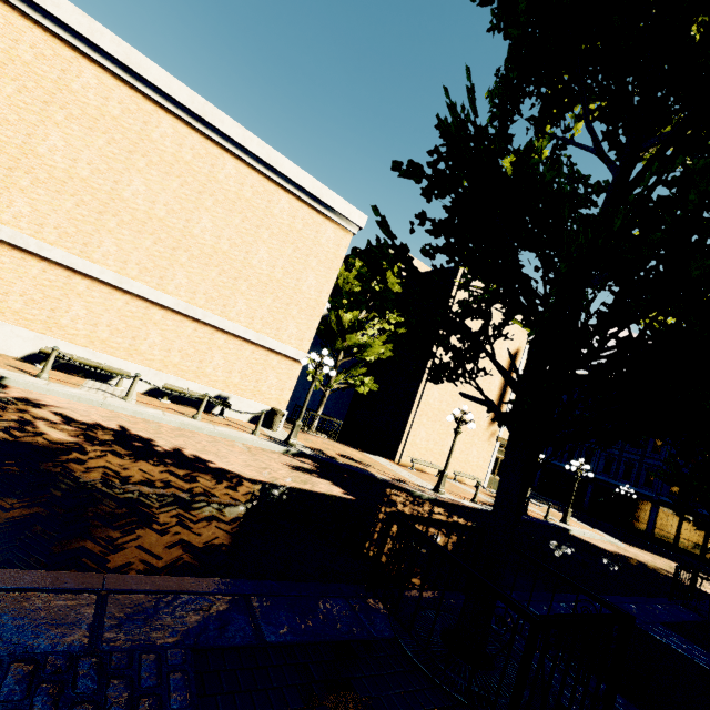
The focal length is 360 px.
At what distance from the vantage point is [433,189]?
13.6ft

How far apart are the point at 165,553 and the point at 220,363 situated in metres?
10.4

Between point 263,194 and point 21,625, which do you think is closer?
point 21,625

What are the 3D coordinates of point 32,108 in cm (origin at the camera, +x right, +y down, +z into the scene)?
(-960, -736, 1058)

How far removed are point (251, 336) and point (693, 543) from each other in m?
36.3

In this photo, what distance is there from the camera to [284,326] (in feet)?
49.4

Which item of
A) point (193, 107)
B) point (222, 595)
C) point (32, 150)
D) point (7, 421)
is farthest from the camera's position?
point (193, 107)

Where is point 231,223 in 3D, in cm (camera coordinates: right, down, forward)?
(-476, -506, 1367)

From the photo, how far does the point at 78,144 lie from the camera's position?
36.7ft

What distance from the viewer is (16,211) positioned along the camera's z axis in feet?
34.6

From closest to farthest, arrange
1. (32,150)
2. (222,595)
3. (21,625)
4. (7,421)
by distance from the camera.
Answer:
1. (21,625)
2. (222,595)
3. (7,421)
4. (32,150)

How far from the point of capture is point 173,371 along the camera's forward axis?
13.0m

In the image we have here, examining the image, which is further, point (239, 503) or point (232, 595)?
point (239, 503)

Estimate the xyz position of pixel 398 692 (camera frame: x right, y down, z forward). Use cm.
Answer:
(38, 294, 309)

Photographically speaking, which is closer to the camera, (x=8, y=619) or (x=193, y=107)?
(x=8, y=619)

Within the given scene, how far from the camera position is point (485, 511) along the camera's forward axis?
14156 mm

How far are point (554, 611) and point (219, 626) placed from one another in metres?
5.97

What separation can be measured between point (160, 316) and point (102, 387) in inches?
122

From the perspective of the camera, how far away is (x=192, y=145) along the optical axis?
1280 centimetres

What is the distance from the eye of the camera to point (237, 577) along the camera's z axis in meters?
4.08

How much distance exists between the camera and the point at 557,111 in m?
4.74

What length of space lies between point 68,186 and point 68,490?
10945 mm

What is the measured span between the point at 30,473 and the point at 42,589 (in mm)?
2697
